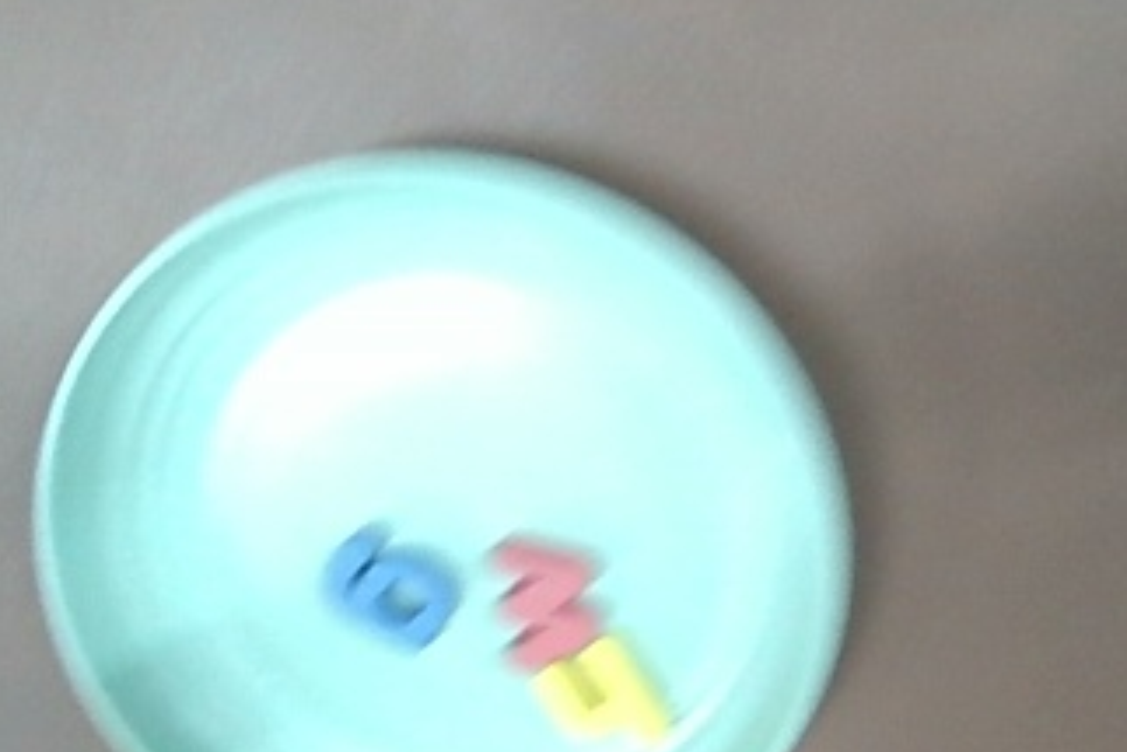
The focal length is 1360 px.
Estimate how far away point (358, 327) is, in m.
0.333
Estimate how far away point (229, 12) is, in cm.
31.8
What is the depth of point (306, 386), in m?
0.339
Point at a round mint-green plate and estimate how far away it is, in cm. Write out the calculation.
Position in the image: (400, 365)
Edges: (58, 639), (809, 392)
Apparent size = sqrt((809 - 58)^2 + (639 - 392)^2) = 791 px
Actual size: about 19.7 cm
Distance = focal length * actual size / apparent size = 1360 * 19.7 / 791 = 33.9 cm
